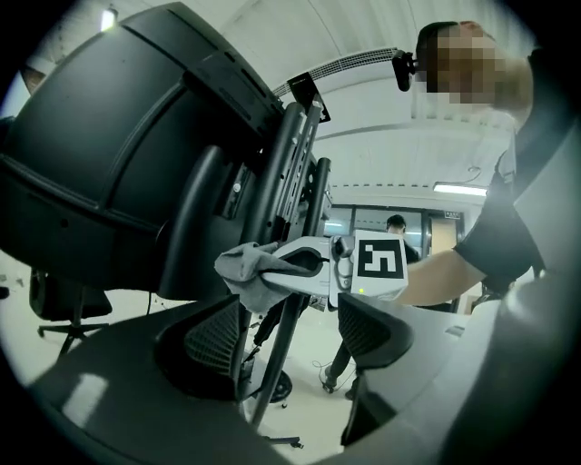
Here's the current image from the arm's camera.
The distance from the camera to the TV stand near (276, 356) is 33.4 centimetres.
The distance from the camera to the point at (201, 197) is 22.4 centimetres.
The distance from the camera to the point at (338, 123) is 126.0 centimetres.
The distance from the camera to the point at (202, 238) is 23.3 centimetres.
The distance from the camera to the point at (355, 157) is 211.2 centimetres.
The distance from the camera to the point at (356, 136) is 148.1 centimetres.
